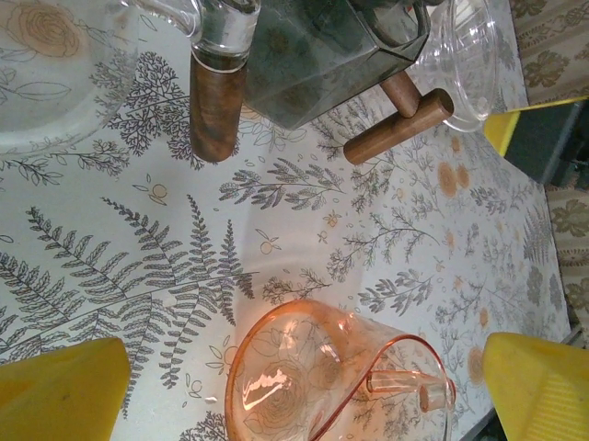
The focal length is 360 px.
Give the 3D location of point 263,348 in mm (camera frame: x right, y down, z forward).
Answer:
(-20, 77, 216)

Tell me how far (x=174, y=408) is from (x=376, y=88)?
0.300 m

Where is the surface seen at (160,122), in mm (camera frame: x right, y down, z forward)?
(-75, -54, 195)

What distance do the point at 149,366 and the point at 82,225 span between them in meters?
0.075

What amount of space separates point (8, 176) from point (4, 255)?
33 millimetres

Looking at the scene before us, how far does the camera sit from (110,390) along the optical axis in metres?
0.087

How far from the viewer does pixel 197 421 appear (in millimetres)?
185

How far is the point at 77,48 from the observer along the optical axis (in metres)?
0.174

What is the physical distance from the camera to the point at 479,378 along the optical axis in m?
0.381

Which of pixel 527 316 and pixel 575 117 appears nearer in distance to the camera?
pixel 575 117

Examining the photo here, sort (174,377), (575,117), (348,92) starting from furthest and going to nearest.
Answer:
(575,117), (348,92), (174,377)

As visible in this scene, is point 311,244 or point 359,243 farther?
point 359,243

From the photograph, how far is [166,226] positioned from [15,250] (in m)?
0.064

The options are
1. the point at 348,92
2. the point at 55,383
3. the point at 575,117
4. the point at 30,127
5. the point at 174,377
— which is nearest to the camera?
the point at 55,383

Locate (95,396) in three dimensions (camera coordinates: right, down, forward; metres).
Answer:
(-0.046, 0.040, 0.081)

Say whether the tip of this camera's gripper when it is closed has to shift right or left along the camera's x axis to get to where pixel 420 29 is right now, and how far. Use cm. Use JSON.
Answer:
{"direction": "right", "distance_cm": 6.8}

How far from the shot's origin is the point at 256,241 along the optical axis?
224 millimetres

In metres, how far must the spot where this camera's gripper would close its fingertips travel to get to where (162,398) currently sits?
0.119

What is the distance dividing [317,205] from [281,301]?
7.6 centimetres

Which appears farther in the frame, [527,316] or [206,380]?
[527,316]

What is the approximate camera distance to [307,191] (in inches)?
10.17

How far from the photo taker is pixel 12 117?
15.3 centimetres

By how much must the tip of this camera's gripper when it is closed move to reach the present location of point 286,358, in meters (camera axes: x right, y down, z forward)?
(-0.009, 0.052, 0.131)

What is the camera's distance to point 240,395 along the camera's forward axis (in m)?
0.202

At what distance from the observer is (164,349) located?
7.07 inches

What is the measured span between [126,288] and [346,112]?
216mm

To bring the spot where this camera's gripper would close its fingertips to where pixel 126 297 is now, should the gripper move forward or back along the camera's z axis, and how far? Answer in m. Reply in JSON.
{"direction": "forward", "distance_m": 0.078}
